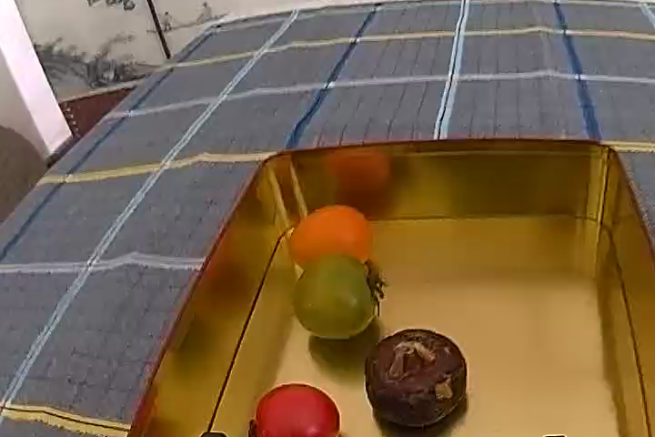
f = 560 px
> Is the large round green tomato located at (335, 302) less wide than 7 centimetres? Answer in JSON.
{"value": true}
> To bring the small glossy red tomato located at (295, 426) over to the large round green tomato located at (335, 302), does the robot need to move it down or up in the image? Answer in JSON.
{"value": "up"}
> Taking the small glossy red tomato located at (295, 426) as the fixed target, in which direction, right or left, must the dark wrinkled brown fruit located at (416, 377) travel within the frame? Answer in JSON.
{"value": "left"}
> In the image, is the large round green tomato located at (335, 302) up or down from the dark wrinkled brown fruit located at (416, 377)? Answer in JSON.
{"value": "up"}
